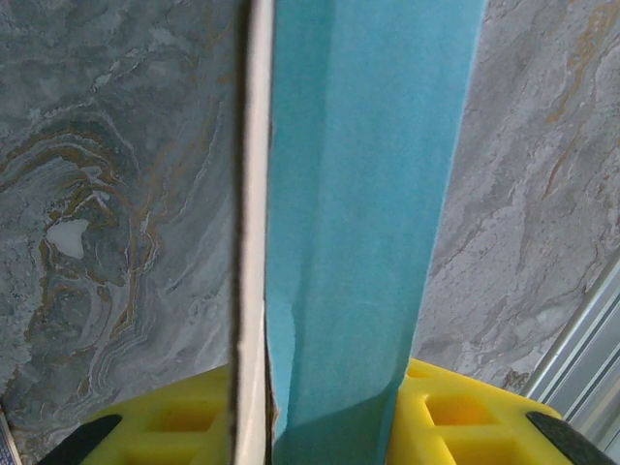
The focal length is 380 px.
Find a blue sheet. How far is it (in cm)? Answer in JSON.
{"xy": [371, 75], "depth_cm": 5.1}
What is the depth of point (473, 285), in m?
0.222
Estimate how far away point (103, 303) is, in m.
0.199
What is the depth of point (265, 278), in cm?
5.9
